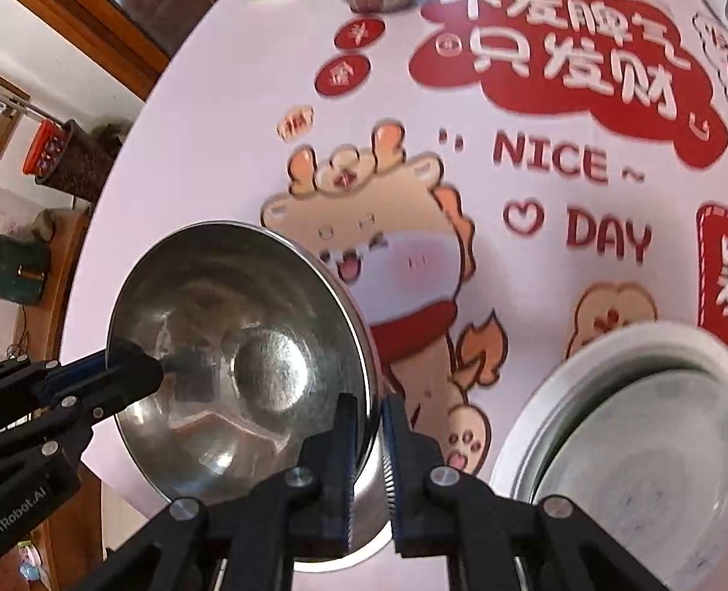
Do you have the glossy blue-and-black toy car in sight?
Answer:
no
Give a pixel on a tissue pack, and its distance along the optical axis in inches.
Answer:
I don't see the tissue pack anywhere in the frame.
